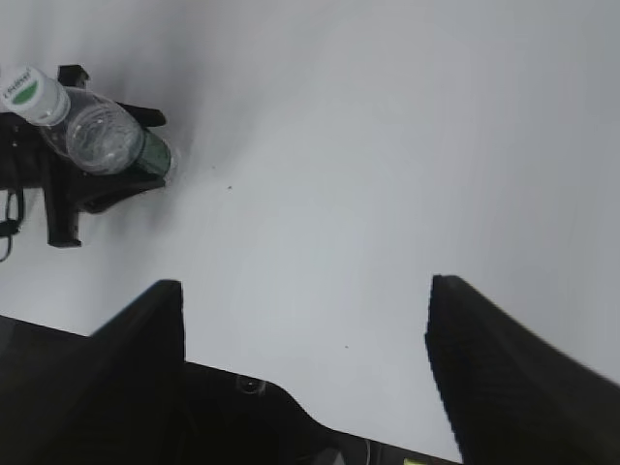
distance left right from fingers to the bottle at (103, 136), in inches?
6 left
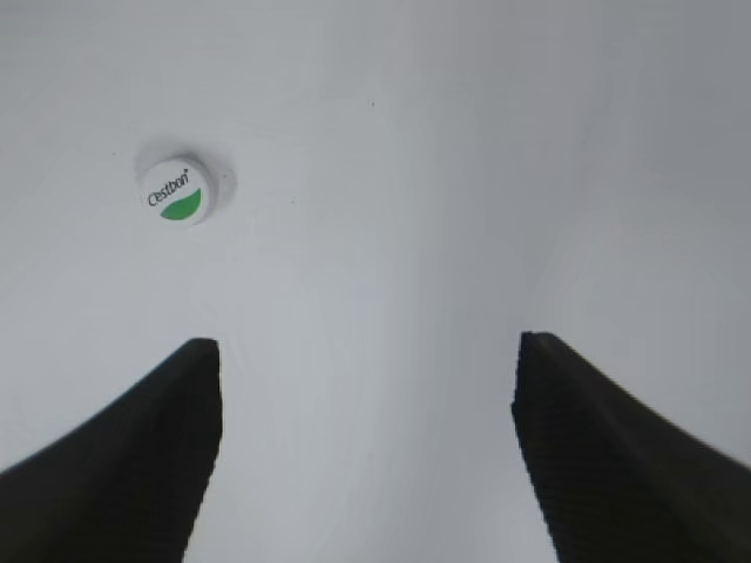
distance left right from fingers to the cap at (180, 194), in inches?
3 left
